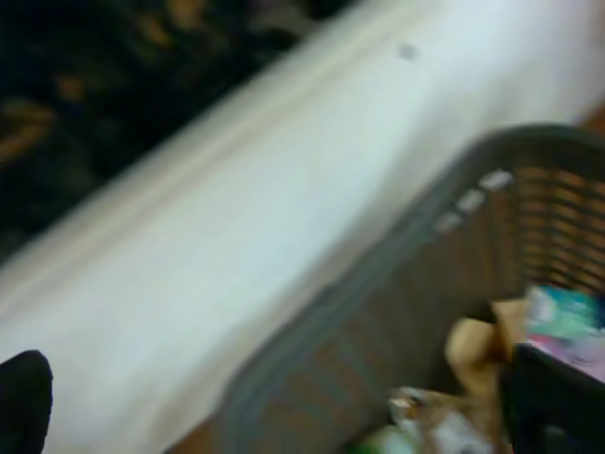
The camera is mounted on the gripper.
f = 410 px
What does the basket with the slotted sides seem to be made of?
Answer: It seems to be made of plastic.
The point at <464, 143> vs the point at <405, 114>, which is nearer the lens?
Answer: The point at <405, 114>
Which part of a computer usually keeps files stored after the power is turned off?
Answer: The hard drive or SSD.
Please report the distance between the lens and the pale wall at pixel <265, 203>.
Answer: About 0.510m
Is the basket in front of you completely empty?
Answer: No, it has items in it.
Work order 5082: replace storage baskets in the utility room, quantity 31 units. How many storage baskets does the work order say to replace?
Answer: The work order says to replace 31 units.
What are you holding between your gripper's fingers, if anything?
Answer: You don't appear to be holding anything.
